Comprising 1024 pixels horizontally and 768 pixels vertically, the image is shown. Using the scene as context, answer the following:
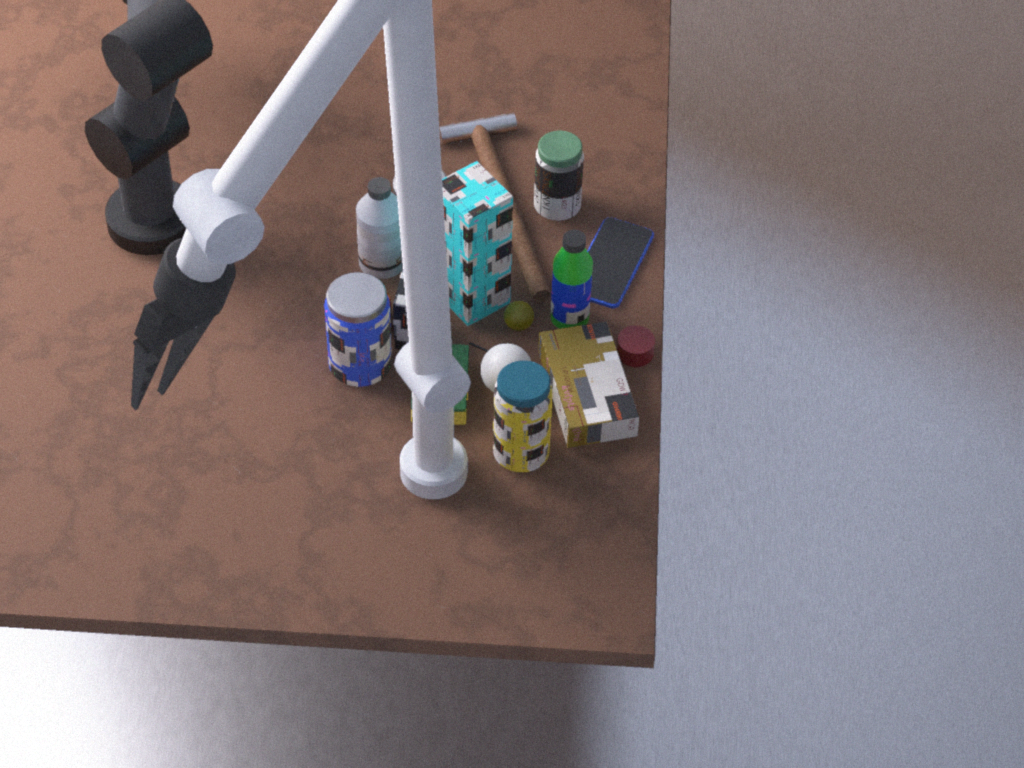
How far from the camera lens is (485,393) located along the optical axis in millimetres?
2840

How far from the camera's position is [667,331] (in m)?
4.073

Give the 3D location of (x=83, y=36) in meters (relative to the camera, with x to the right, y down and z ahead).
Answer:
(-0.634, -0.514, 3.252)

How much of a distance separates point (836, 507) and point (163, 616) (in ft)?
5.112

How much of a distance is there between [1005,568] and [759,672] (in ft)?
1.589

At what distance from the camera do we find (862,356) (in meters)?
4.044

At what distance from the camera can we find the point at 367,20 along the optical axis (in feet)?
6.828

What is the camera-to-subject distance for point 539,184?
2.992m

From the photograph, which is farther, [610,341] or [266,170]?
[610,341]

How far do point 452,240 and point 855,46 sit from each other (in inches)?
78.43

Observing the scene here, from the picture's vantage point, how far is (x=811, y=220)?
4.258 meters

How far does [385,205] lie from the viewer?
2875 mm

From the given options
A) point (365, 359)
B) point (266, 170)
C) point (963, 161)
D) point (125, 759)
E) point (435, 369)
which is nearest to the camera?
point (266, 170)

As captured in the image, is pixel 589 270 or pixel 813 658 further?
pixel 813 658

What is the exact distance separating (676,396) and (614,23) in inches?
35.30

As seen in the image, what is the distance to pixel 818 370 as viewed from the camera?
13.191ft

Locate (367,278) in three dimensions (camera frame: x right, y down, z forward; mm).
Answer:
(-182, -133, 2774)

